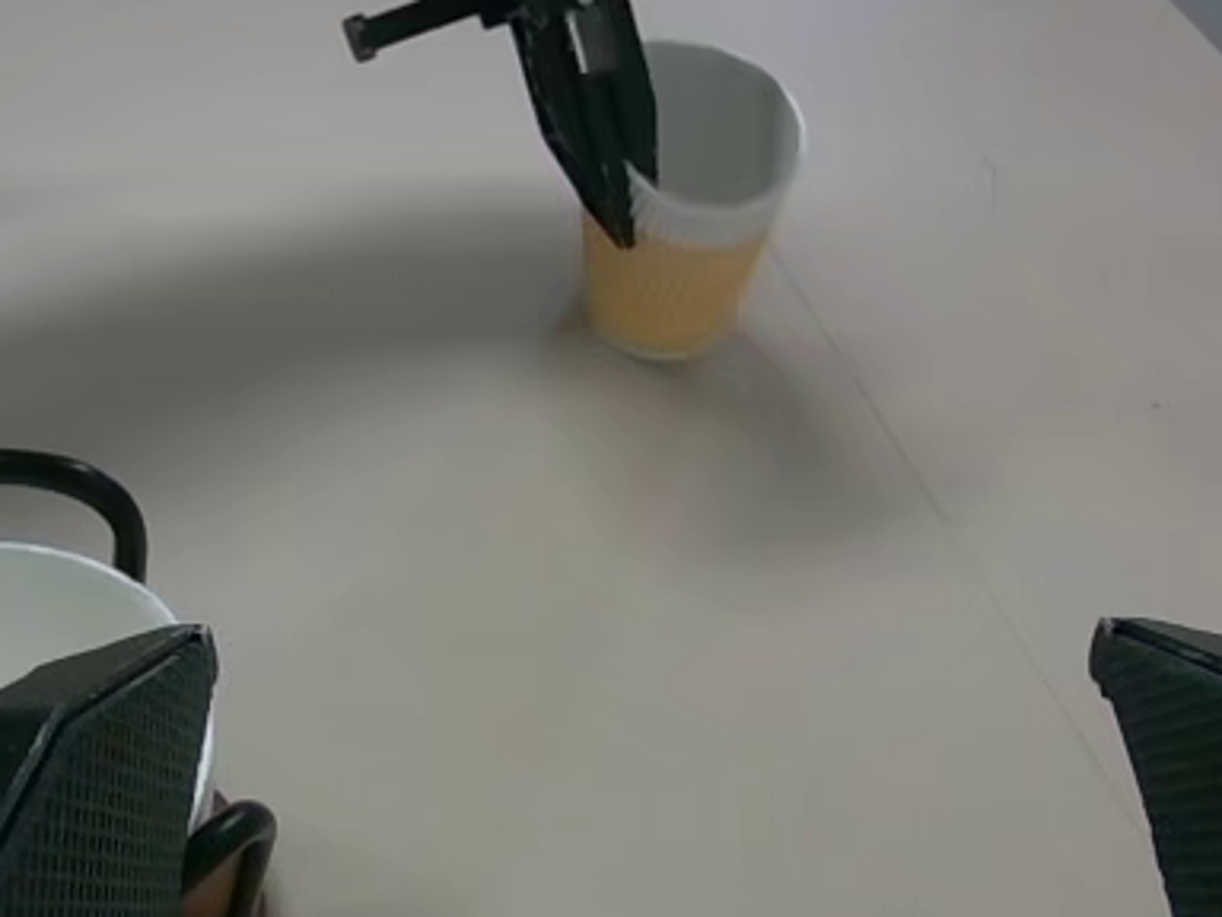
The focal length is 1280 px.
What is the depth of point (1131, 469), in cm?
49.0
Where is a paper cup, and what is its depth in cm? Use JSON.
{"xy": [733, 135], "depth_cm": 42.9}
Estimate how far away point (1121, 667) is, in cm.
10.0
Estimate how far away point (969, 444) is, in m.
0.473
